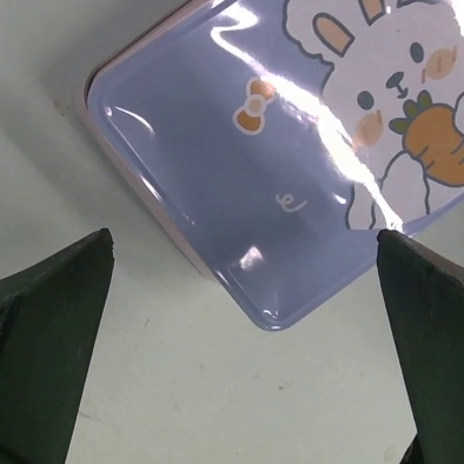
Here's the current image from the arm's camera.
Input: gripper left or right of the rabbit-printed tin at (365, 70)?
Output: left
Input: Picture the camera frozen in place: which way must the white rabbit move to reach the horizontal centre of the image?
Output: left
